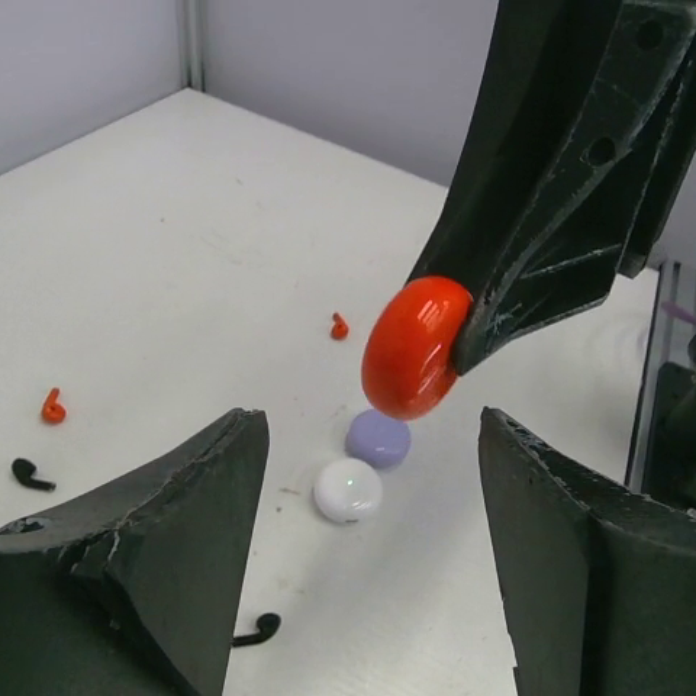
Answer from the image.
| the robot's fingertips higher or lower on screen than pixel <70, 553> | higher |
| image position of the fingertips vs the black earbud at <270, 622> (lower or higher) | higher |
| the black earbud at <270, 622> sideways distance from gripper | left 6.1 centimetres |
